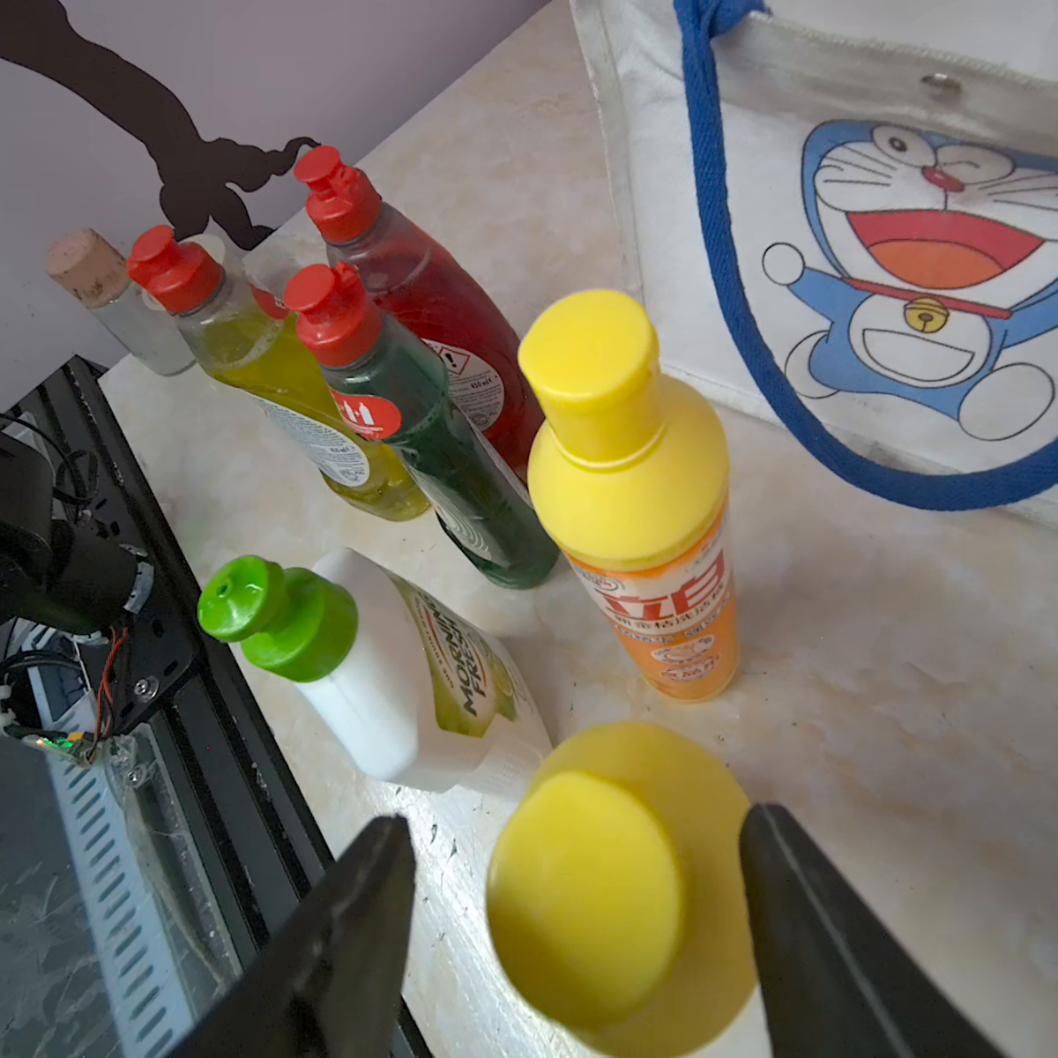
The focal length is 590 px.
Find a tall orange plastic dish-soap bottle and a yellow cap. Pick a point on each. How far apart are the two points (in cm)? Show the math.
Tall orange plastic dish-soap bottle: at (630, 446), depth ≈ 13.2 cm
Yellow cap: at (590, 346), depth ≈ 12.2 cm
Gap in the image plane ≈ 2.0 cm
Depth gap = 13.2 - 12.2 = 1.0 cm
Distance = sqrt(gap in the image plane^2 + depth gap^2) = sqrt(2.0^2 + 1.0^2) = 2.2 cm
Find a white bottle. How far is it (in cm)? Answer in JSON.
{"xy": [407, 681], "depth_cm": 20.1}
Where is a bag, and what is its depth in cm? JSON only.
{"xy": [960, 255], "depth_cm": 25.0}
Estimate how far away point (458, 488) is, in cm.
27.2
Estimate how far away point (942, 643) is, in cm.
29.8
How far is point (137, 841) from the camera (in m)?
0.353
